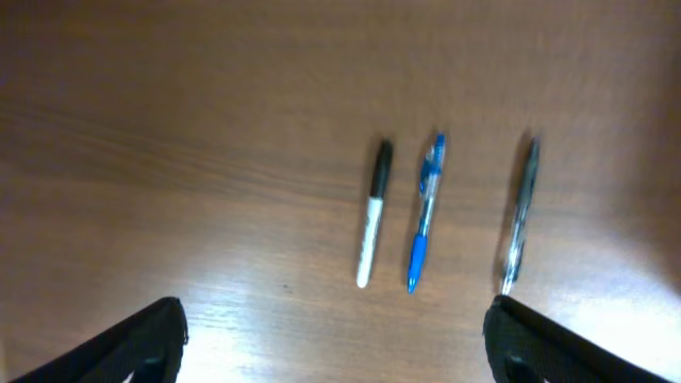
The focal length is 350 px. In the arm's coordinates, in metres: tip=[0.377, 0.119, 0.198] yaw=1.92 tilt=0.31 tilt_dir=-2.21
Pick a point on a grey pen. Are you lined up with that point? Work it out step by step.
Grey pen: pixel (512, 266)
Where the gripper would land: (381, 185)
Error right in the picture ≈ 0.112 m
Error up in the picture ≈ -0.065 m
Picture right, in the arm's axes = (cos(yaw), sin(yaw)) = (cos(1.92), sin(1.92)) = (-0.342, 0.940)
Picture up, in the arm's axes = (-sin(yaw), cos(yaw)) = (-0.940, -0.342)
Move = error right × picture right + error up × picture up = 0.112 × (-0.342, 0.940) + (-0.065) × (-0.940, -0.342) = (0.023, 0.128) m
New position = tip + move = (0.377, 0.119) + (0.023, 0.128) = (0.400, 0.247) m
Length of the move = √(0.023² + 0.128²) = 0.130 m
Lined up (within 0.02 m)? 0.130 ≥ 0.02, so no
